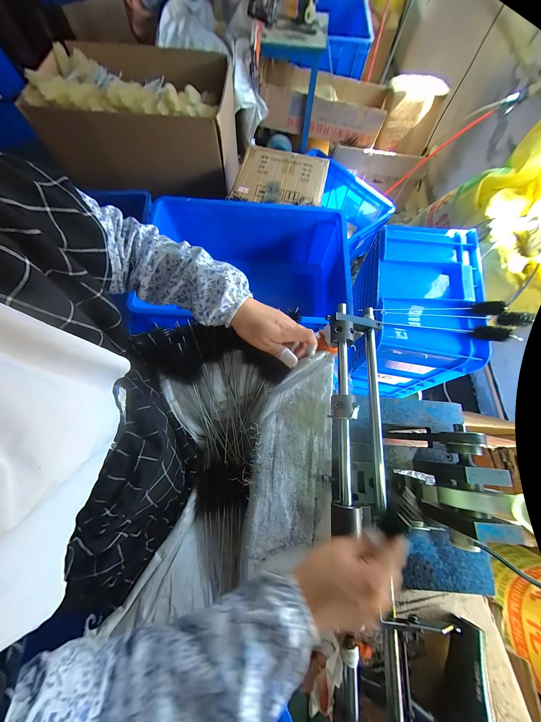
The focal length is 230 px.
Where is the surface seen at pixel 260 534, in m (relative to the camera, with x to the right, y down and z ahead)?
(-0.017, 0.287, 0.380)

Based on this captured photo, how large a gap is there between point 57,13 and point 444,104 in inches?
96.82

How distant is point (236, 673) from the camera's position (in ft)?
0.59

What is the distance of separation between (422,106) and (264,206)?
1268 millimetres

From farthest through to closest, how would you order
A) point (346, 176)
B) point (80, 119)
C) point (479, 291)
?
1. point (346, 176)
2. point (80, 119)
3. point (479, 291)

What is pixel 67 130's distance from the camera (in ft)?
2.44

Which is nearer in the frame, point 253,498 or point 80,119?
point 253,498

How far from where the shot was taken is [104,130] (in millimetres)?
748

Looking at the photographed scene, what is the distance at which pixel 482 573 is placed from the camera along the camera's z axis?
0.38 metres

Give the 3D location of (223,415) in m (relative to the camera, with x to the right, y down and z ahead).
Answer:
(-0.101, 0.114, 0.484)

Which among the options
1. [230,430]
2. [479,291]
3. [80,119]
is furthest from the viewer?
[80,119]

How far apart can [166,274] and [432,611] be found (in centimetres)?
74.3

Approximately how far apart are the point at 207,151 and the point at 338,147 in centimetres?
99.0

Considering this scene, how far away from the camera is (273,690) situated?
0.618ft

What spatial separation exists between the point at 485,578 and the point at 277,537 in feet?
1.15

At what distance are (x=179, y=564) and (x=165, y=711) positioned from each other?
0.21 meters

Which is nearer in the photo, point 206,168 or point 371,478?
point 371,478

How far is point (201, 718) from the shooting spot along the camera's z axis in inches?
6.80

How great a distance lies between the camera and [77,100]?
72.2 centimetres

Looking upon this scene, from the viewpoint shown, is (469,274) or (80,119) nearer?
(469,274)

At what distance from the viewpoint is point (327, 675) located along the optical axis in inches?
11.08

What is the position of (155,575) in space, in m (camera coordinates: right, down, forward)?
(-0.174, 0.323, 0.345)

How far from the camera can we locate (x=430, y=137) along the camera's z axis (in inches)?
58.39
